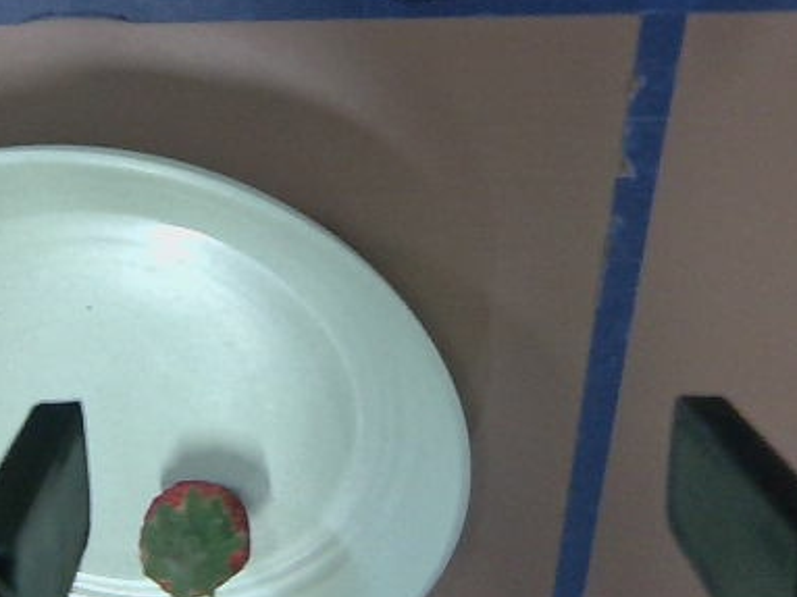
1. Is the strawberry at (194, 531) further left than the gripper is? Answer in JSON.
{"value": true}
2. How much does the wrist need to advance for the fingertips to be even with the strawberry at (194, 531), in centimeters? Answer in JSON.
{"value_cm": 9.4}
